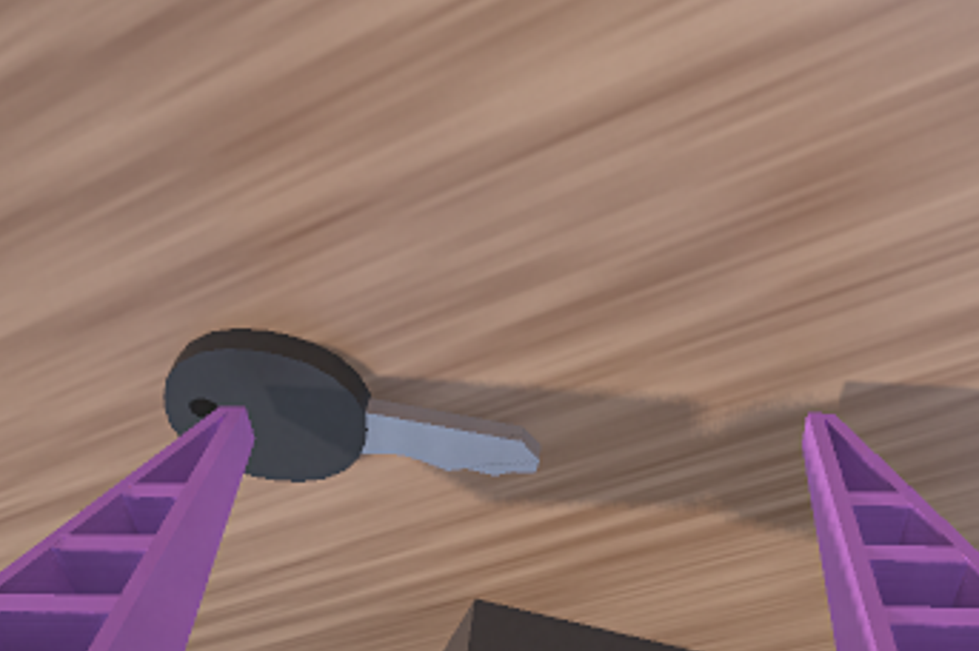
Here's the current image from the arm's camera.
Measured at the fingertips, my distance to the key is 1 inch.
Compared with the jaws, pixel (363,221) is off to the left.
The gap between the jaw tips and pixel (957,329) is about 2 inches.
